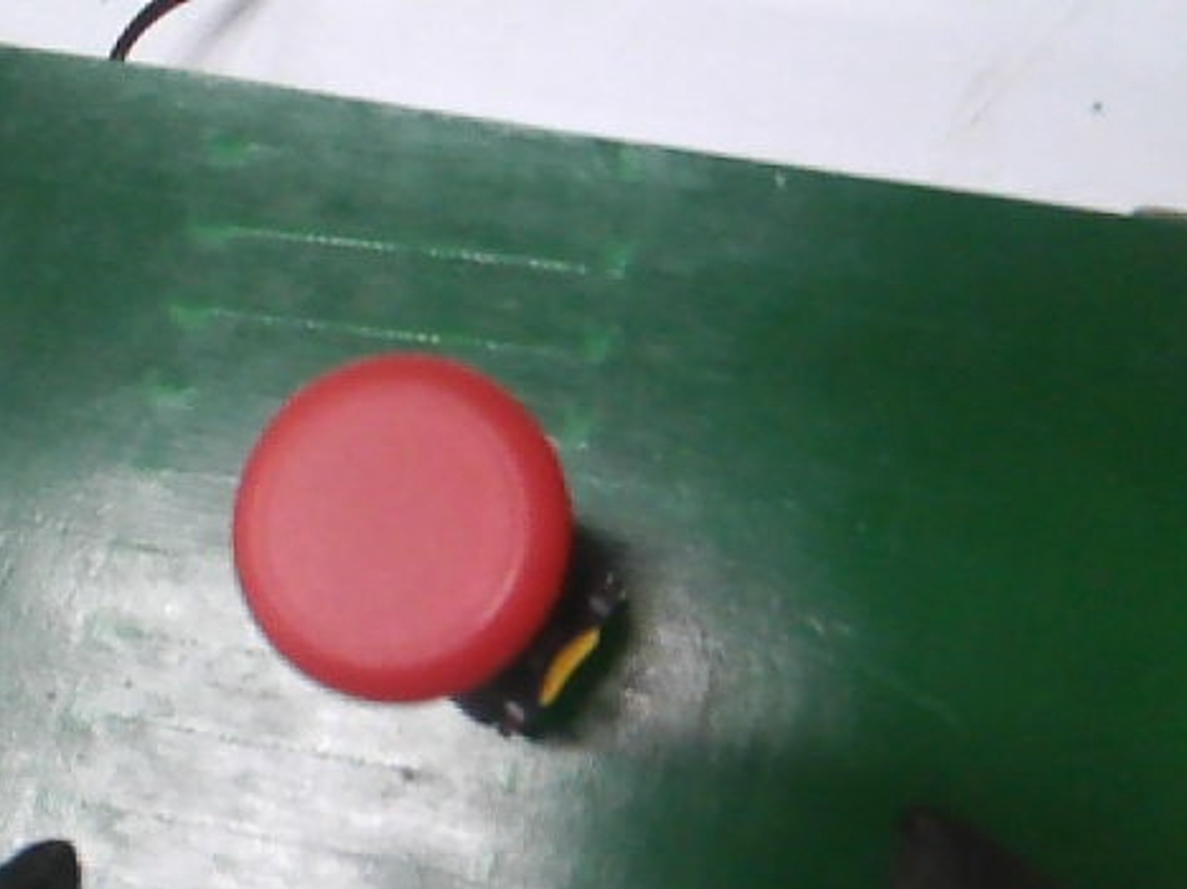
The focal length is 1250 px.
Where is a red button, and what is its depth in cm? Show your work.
Pixel: (400, 506)
Edges: (402, 354), (402, 699)
Size in the image = 699 - 354 = 345 px
True size ~ 4.0 cm
Depth = focal length * true size / size in the image = 1250 * 4.0 / 345 = 14.5 cm
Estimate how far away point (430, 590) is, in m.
0.14
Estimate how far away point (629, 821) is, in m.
0.20
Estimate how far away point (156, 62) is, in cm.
31.0
